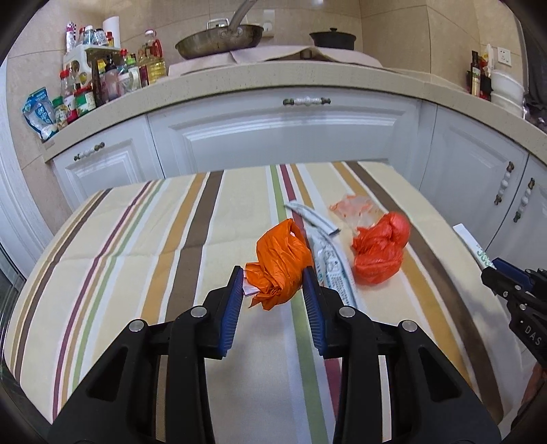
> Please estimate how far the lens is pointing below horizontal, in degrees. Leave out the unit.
39
